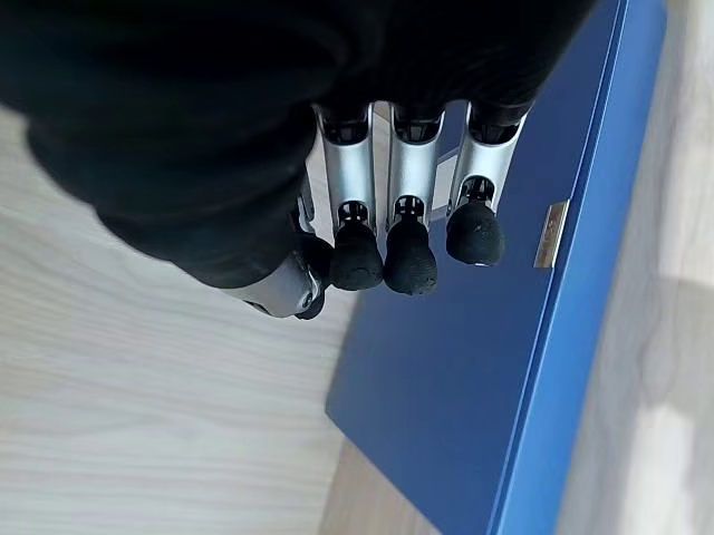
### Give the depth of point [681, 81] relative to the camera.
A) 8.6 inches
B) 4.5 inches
A

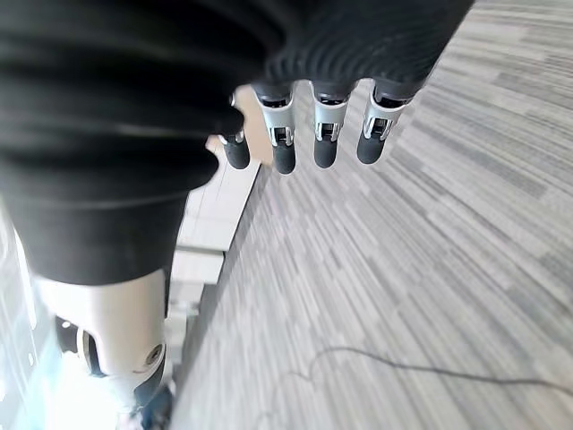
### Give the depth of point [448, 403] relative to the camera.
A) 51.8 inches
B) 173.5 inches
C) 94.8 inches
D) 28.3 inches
D

